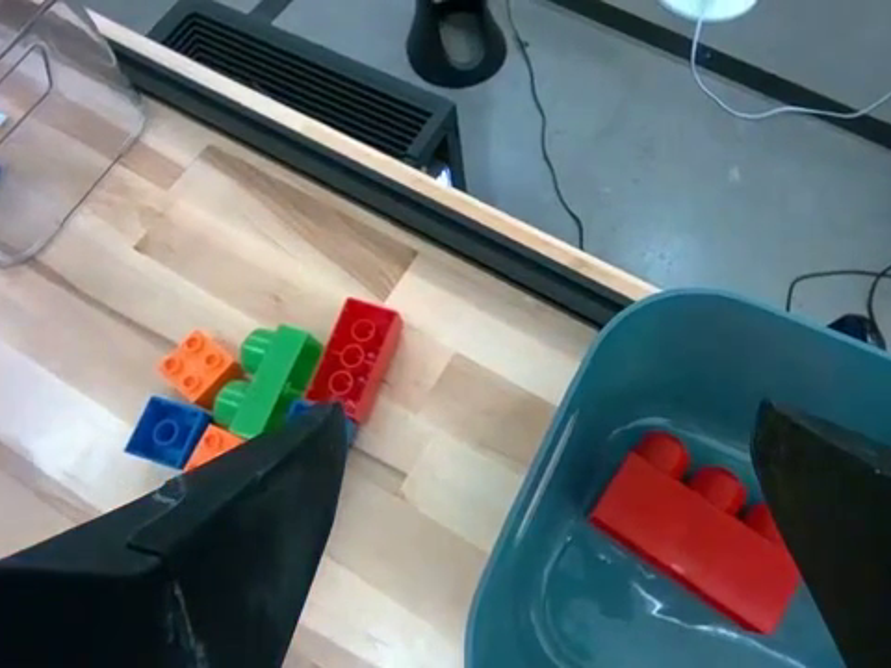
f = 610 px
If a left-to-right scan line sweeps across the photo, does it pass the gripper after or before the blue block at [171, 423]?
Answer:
After.
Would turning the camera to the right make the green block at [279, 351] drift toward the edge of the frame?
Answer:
Yes.
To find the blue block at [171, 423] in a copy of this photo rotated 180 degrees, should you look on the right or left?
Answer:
Right.
